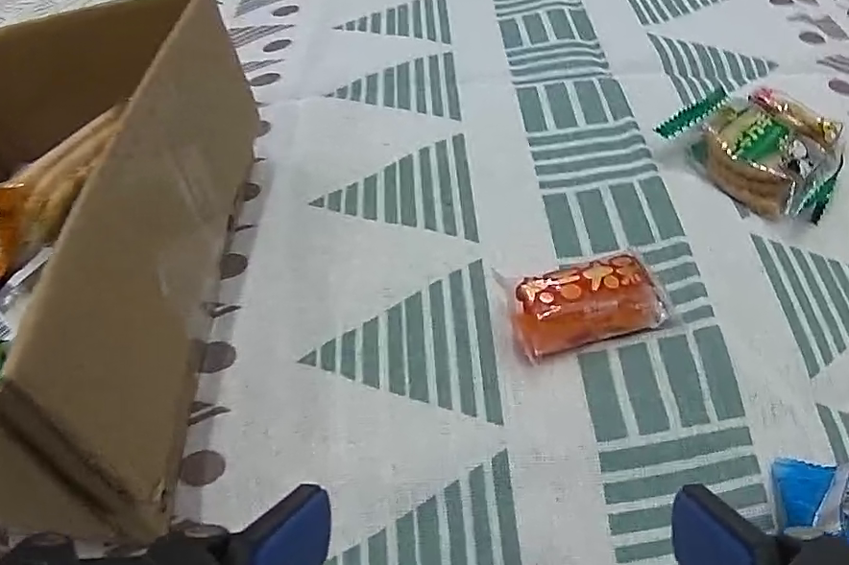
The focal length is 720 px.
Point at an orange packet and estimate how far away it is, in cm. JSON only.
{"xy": [584, 306], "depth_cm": 24.1}
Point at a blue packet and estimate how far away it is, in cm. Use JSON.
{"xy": [832, 498], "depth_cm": 19.7}
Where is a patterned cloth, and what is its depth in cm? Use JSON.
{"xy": [510, 4], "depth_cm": 40.7}
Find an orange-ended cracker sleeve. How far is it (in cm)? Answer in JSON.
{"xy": [54, 181], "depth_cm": 23.2}
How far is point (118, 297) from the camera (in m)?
0.178
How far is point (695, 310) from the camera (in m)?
0.262
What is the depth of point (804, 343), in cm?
25.2
